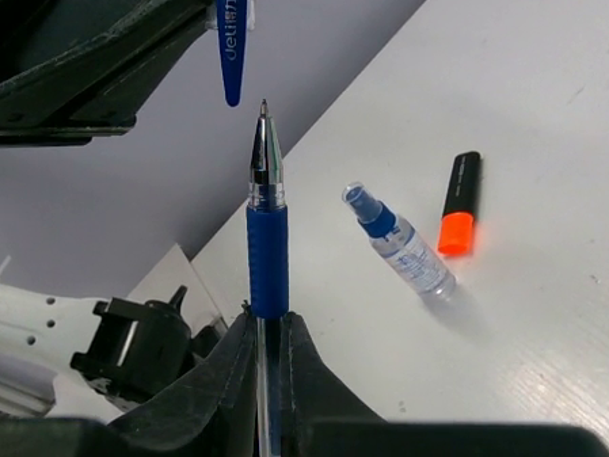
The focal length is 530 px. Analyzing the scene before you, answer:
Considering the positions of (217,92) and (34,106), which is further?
(217,92)

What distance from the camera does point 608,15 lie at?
494 millimetres

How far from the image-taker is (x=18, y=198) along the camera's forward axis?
62.6 centimetres

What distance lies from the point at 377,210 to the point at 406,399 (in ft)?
0.471

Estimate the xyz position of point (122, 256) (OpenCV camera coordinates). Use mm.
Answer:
(-245, 39, 710)

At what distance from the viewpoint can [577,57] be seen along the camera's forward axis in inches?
19.18

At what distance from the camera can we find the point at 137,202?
2.271 feet

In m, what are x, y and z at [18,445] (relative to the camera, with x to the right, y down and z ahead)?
(-0.018, 0.014, 0.032)

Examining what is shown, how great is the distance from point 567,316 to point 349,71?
0.499 metres

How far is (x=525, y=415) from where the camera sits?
0.333m

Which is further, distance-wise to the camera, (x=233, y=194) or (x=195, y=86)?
(x=233, y=194)

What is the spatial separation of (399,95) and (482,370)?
14.12 inches

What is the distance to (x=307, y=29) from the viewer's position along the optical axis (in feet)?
2.312

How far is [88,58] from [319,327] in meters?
0.394

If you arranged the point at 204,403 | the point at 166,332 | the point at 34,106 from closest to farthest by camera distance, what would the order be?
1. the point at 204,403
2. the point at 34,106
3. the point at 166,332

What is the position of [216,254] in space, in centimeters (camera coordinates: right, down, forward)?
(-11.2, 3.3, 67.4)

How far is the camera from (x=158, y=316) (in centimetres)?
42.3

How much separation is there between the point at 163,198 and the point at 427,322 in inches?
16.47

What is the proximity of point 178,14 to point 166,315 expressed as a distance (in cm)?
34.8

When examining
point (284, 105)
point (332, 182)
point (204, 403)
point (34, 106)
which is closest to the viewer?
point (204, 403)

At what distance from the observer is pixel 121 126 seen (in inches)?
6.81

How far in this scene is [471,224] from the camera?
43.8 cm

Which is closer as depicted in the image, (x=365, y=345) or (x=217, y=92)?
(x=365, y=345)
